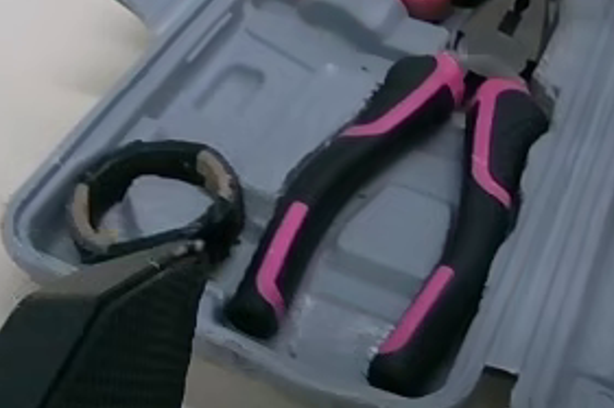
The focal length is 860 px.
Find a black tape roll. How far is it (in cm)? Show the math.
Position in the image: (173, 160)
Edges: (71, 200), (241, 200)
Size in pixels = 241 - 71 = 170 px
Actual size ≈ 4.2 cm
Depth = focal length × actual size / size in pixels = 860 × 4.2 / 170 = 21.2 cm
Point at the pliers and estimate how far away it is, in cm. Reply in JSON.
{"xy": [499, 51], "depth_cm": 26.5}
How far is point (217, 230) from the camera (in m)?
0.210
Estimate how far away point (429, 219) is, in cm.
23.1
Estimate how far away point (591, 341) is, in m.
0.207
